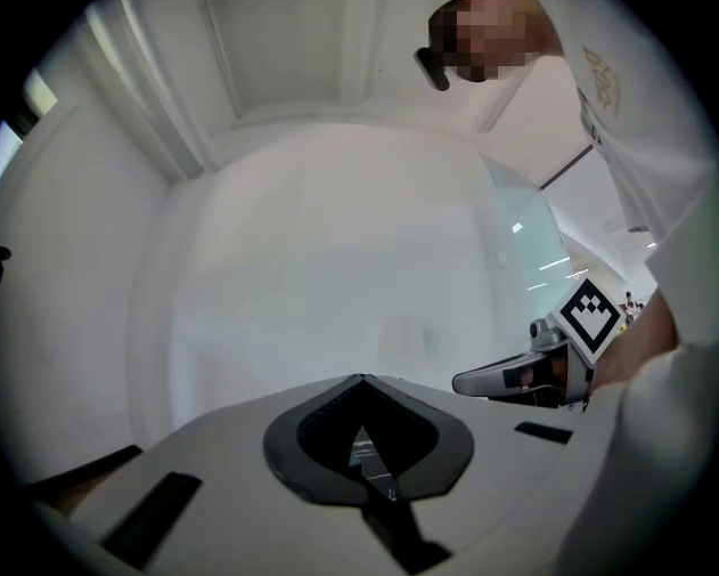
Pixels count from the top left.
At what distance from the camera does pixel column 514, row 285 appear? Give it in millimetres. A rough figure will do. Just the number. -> 821
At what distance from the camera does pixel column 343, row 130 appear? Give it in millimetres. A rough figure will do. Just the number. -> 992
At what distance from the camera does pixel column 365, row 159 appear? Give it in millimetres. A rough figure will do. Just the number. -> 925
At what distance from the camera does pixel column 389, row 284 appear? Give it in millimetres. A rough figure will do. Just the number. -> 756
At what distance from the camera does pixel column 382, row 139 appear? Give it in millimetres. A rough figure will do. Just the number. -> 989
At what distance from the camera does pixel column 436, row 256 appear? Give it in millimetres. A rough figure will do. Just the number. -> 811
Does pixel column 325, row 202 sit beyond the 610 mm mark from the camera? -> yep
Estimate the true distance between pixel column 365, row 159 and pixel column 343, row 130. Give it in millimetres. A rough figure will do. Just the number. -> 380
